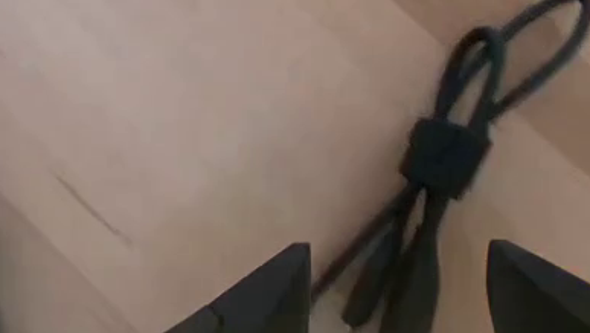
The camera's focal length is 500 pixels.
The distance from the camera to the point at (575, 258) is 0.130m.
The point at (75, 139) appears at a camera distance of 0.141m.
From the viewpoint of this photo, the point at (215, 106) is 0.137m away.
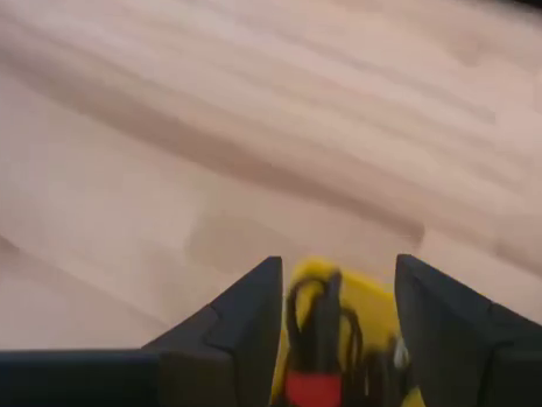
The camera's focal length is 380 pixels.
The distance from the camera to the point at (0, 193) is 0.303m.
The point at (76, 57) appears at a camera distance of 0.346m.
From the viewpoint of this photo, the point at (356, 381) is 0.205m away.
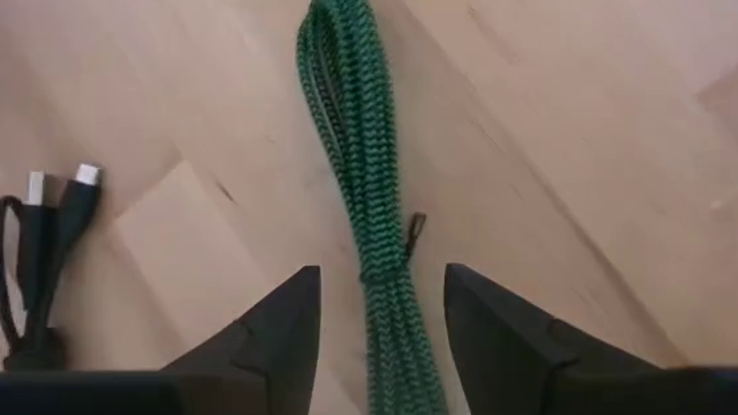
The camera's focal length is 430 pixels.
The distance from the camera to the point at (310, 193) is 0.147m.
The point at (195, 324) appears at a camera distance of 0.156m.
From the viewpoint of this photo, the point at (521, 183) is 0.136m away.
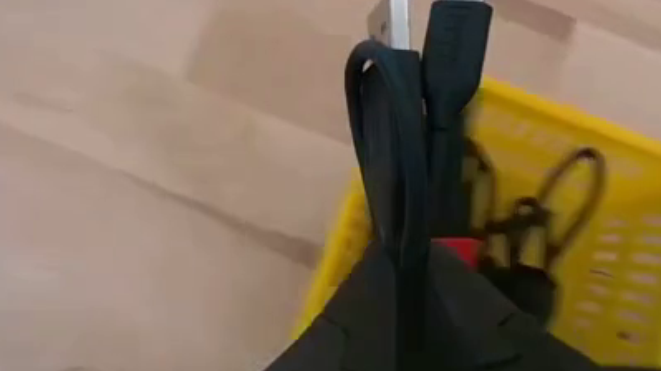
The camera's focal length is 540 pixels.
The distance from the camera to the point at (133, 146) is 0.231m.
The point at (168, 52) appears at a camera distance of 0.236m.
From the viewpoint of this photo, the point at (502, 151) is 0.201m away.
